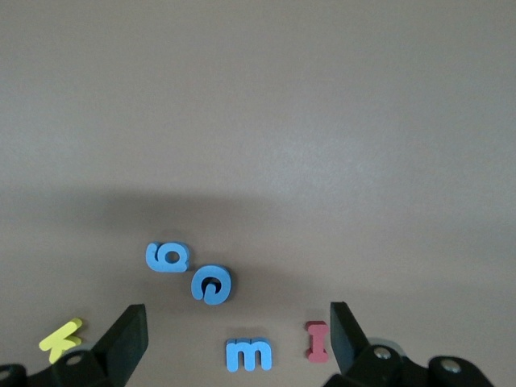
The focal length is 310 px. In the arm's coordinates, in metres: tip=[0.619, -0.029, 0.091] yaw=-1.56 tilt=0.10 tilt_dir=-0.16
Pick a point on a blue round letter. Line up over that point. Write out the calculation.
Blue round letter: at (212, 285)
Spot straight below the gripper: (243, 265)
Offset right in the image: about -0.025 m
Offset up in the image: about -0.014 m
Image right, in the arm's axes = (cos(yaw), sin(yaw)) = (cos(-1.56), sin(-1.56)) = (0.011, -1.000)
Image up, in the arm's axes = (-sin(yaw), cos(yaw)) = (1.000, 0.011)
Move = offset right * image right + offset up * image up = -0.025 * (0.011, -1.000) + (-0.014) * (1.000, 0.011) = (-0.014, 0.025) m
Goal = tip + move = (0.619, -0.029) + (-0.014, 0.025) = (0.605, -0.004) m
Length of the move = sqrt((-0.014)^2 + 0.025^2) = 0.029 m
Lined up before the move (within 0.02 m)? 0.029 >= 0.02, so no
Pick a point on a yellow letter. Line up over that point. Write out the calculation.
Yellow letter: at (60, 339)
Spot straight below the gripper: (243, 265)
Offset right in the image: about -0.146 m
Offset up in the image: about -0.054 m
Image right, in the arm's axes = (cos(yaw), sin(yaw)) = (cos(-1.56), sin(-1.56)) = (0.011, -1.000)
Image up, in the arm's axes = (-sin(yaw), cos(yaw)) = (1.000, 0.011)
Move = offset right * image right + offset up * image up = -0.146 * (0.011, -1.000) + (-0.054) * (1.000, 0.011) = (-0.056, 0.145) m
Goal = tip + move = (0.619, -0.029) + (-0.056, 0.145) = (0.563, 0.116) m
Length of the move = sqrt((-0.056)^2 + 0.145^2) = 0.155 m
Lined up before the move (within 0.02 m)? 0.155 >= 0.02, so no
